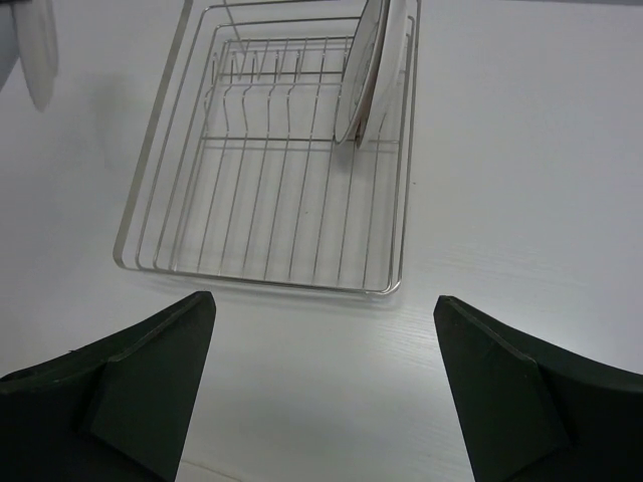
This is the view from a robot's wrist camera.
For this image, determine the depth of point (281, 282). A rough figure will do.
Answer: Approximately 48 centimeters
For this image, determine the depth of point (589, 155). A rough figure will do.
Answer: Approximately 47 centimeters
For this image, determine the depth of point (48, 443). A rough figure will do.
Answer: Approximately 6 centimeters
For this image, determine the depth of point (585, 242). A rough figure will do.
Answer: Approximately 44 centimeters
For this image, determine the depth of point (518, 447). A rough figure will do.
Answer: Approximately 9 centimeters
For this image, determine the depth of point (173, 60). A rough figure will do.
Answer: Approximately 62 centimeters
